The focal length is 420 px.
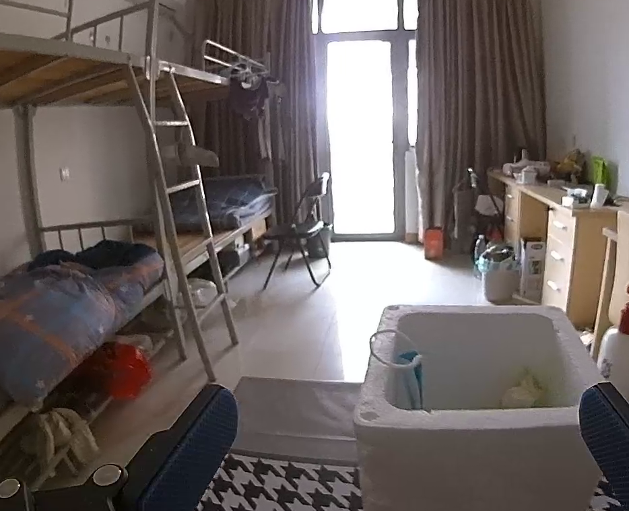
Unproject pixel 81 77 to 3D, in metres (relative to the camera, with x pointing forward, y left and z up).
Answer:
(1.620, 1.152, 0.822)

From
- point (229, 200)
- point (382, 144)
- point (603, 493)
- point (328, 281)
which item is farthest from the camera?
point (382, 144)

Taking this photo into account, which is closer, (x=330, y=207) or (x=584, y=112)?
(x=584, y=112)

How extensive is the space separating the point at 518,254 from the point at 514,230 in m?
0.188

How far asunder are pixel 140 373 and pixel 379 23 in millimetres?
3489

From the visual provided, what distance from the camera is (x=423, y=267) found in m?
3.200

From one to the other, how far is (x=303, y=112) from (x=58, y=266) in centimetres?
275.9

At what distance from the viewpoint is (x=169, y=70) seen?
1.864 metres

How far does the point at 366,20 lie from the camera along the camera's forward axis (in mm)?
3478

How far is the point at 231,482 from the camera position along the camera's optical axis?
38.5 centimetres

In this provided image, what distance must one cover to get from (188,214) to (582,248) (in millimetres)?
2590

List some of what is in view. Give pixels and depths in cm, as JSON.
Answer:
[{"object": "houndstooth cloth", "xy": [297, 497], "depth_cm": 35.9}]

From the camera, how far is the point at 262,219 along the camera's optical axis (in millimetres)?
3552

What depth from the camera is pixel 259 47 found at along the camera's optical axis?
3.526 meters

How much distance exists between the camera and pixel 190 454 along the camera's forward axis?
87mm

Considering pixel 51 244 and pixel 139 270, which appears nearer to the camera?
pixel 139 270

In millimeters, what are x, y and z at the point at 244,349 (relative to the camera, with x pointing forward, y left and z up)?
(2178, 386, -497)

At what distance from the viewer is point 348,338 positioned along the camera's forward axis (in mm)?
2224
